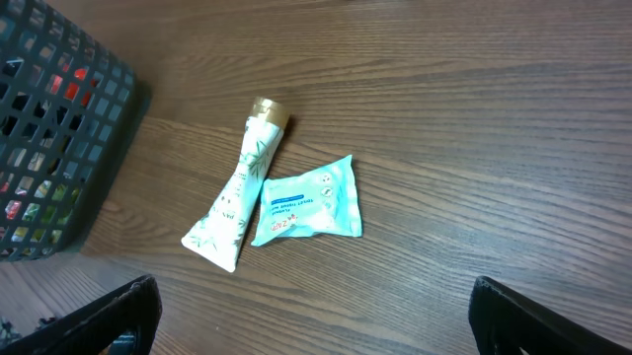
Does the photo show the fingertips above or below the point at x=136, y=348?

Above

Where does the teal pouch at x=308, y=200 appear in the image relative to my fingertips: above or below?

Above

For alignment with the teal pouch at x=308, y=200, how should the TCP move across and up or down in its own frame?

Left by 0.2in, down by 3.8in

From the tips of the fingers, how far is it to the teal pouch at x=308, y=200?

Around 9.8in

